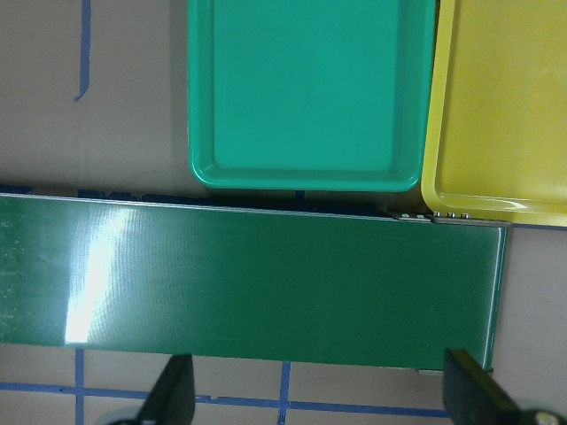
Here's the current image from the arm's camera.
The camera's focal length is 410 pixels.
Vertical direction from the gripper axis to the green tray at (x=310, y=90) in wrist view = up
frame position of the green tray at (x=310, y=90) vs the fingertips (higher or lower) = higher
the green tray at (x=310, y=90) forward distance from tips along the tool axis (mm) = 310
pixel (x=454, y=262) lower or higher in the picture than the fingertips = higher
